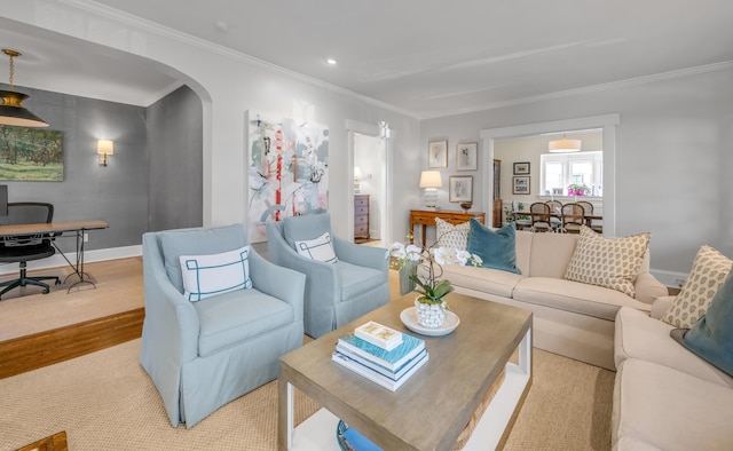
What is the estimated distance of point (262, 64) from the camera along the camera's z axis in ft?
11.8

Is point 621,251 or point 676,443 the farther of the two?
point 621,251

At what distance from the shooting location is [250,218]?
139 inches

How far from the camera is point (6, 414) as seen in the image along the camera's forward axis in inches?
68.3

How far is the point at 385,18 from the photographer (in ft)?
8.89

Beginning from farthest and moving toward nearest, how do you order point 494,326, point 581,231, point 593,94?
point 593,94, point 581,231, point 494,326

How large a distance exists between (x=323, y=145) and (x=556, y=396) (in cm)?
339

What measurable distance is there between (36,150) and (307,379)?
538 cm

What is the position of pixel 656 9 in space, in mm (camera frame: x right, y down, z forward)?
(2185, -1625, 2555)

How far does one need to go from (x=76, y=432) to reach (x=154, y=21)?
2.88 meters

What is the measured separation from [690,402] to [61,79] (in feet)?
20.7

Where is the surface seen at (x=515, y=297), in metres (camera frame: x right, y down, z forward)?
(1.13, 0.54, 2.56)

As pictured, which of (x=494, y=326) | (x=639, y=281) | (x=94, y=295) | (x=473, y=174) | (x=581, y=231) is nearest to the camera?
(x=494, y=326)

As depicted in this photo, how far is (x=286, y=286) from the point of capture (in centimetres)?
216

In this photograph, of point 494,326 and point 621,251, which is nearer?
point 494,326

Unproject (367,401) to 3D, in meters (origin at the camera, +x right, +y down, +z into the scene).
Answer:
(0.00, 0.61, 1.18)

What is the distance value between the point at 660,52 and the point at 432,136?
10.2ft

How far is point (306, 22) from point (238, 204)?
5.93 feet

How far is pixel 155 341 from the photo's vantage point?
1.96 metres

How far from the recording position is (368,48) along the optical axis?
128 inches

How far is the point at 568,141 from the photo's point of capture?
610 centimetres

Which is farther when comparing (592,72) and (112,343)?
(592,72)

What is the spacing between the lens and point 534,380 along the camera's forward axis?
2.11 meters
